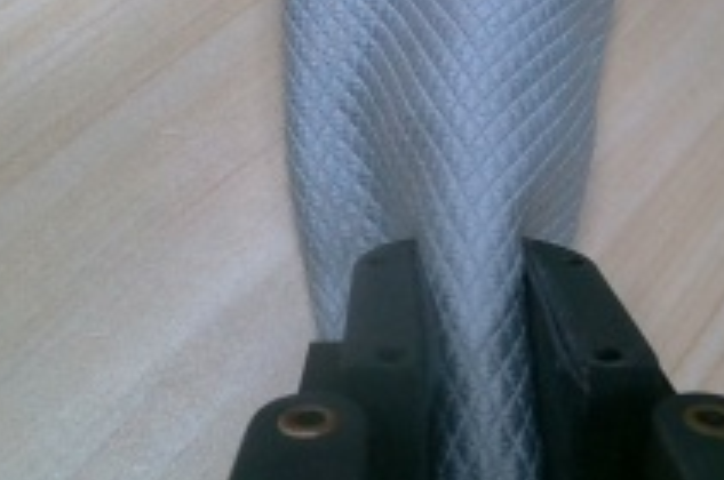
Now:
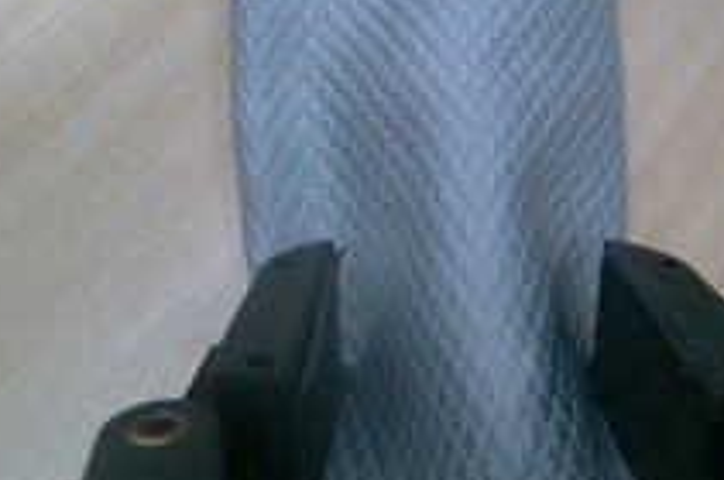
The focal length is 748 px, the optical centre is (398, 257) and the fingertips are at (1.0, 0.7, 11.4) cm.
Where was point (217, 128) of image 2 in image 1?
[203, 173]
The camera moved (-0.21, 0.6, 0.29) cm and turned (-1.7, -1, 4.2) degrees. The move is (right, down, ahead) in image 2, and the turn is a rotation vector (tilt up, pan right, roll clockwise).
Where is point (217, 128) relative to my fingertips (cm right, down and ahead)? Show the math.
Same point in image 1: (203, 173)
Lens distortion: small
Corrected for the turn = (203, 173) rotated by (1.7, 1, -4.2) degrees = (210, 165)
Disparity in y = 165 - 128 = 37 px
Pixels from centre = 165 - 257 = -92 px
Depth = (focal length · move down - pixels from centre · move ahead) / disparity = (748 · 0.6 - (-92) · 0.29) / 37 = (448.8 - (-26.68)) / 37 = 475.48 / 37 = 12.9 cm
Right of the camera = (x - centre x) · depth / focal length = (217 - 398) · 12.9 / 748 = -3.1 cm
Down from the camera = (y - centre y) · depth / focal length = (128 - 257) · 12.9 / 748 = -2.2 cm
Offset = (right, down, depth) - fingertips = (-3.1, -2.2, 12.9) - (1.0, 0.7, 11.4) = (-4.1, -2.9, 1.5) cm
Would the fingertips close on that exact spot? no
